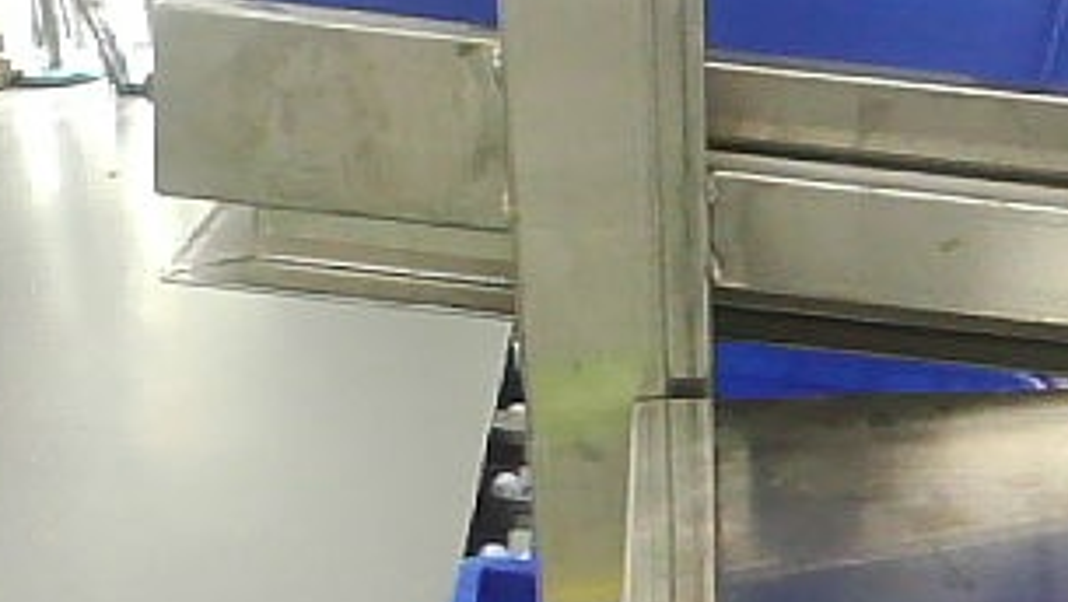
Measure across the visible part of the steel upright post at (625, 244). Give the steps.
Physical size: about 6.2 cm
Opposite edges: (515, 246), (704, 243)
Apparent size = sqrt((704 - 515)^2 + (246 - 243)^2) = 189 px
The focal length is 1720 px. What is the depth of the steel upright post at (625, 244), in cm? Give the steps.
Distance from the camera = focal length * physical size / apparent size = 1720 * 6.2 / 189 = 56.4 cm
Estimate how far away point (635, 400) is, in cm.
58.1
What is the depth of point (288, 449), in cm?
245.3
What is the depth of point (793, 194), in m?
0.567
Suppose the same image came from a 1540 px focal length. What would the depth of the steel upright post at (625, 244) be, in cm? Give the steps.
Distance from the camera = focal length * physical size / apparent size = 1540 * 6.2 / 189 = 50.5 cm
